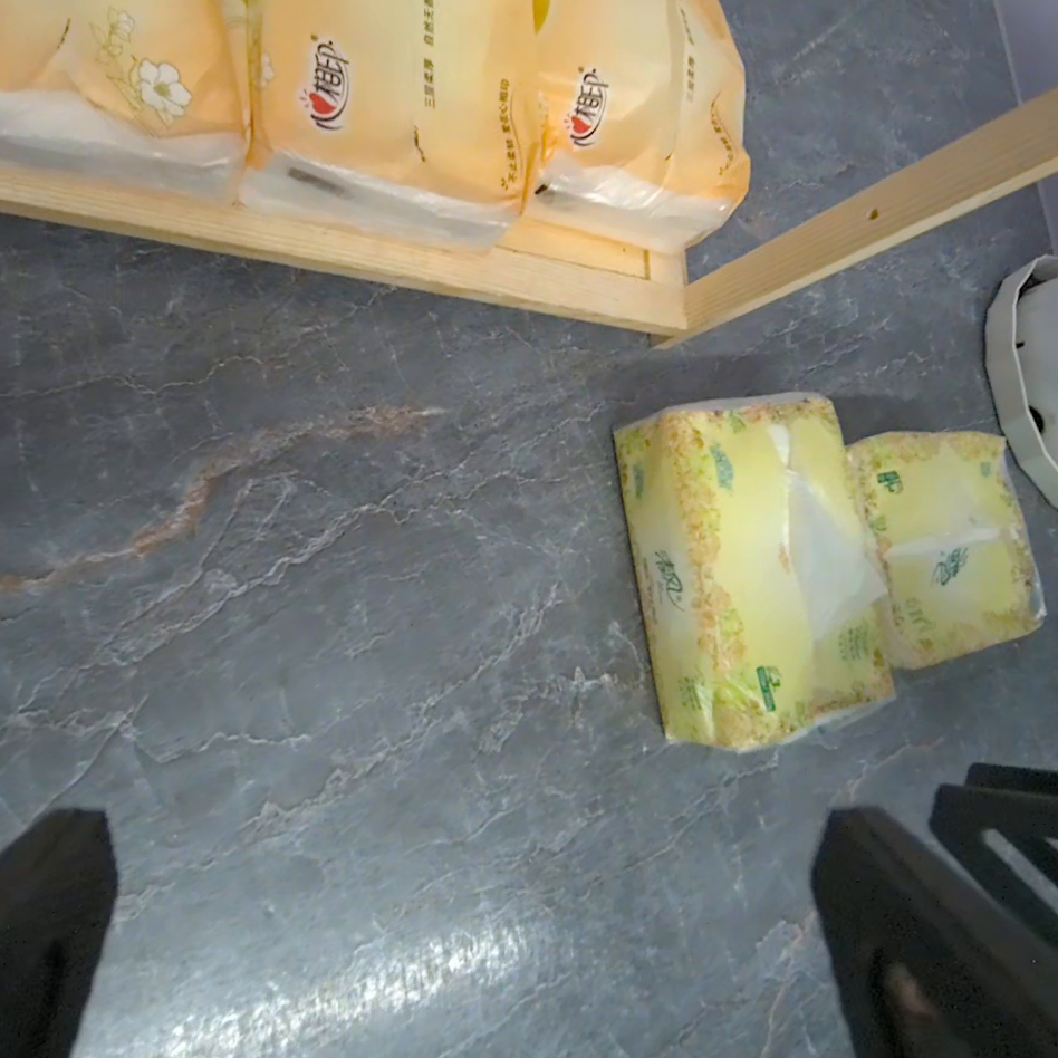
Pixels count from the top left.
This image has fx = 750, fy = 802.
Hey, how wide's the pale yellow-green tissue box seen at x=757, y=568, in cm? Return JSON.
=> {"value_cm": 10.0}
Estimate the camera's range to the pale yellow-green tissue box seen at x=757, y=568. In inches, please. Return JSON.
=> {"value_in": 11.5}
